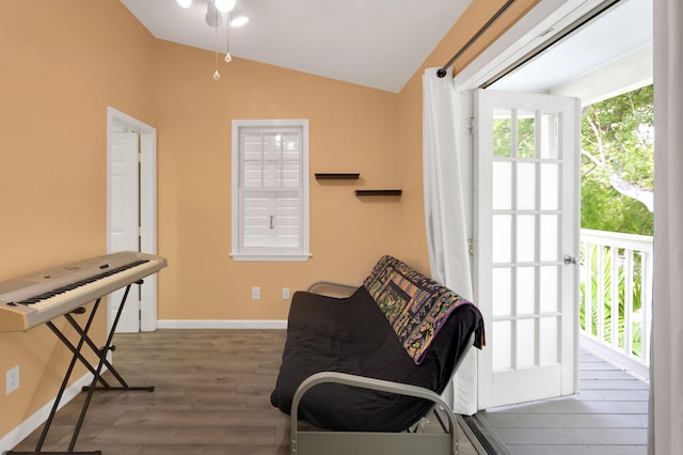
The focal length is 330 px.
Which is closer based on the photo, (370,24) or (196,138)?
(370,24)

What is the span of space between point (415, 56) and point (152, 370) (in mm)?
3163

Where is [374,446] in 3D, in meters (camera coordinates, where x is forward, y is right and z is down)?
(1.44, 0.14, 0.95)

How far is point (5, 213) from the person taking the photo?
1751 millimetres

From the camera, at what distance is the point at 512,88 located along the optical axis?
3.08 meters

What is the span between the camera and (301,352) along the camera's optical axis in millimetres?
1956

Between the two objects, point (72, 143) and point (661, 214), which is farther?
point (72, 143)

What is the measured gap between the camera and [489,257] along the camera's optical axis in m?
2.05

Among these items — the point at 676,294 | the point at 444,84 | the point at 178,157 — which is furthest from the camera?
the point at 178,157

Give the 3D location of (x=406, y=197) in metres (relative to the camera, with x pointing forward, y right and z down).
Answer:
(3.16, 0.61, -0.29)

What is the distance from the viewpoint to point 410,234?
2969 millimetres

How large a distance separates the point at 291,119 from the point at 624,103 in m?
3.32

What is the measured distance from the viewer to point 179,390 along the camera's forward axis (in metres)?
2.30

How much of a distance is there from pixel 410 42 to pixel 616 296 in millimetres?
2648

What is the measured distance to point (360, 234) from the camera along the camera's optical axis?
345 cm

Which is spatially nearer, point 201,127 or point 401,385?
point 401,385

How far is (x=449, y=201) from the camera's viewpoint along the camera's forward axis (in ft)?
6.41

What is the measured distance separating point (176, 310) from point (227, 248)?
2.69 feet

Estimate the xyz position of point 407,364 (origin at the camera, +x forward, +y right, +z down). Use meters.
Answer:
(1.62, 0.32, 0.67)

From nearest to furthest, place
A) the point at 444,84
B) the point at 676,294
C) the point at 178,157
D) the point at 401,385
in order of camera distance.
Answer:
1. the point at 676,294
2. the point at 401,385
3. the point at 444,84
4. the point at 178,157

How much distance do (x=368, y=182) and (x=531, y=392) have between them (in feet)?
7.22

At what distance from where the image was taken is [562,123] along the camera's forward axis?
2100mm

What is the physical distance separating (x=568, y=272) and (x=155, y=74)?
3.95 m
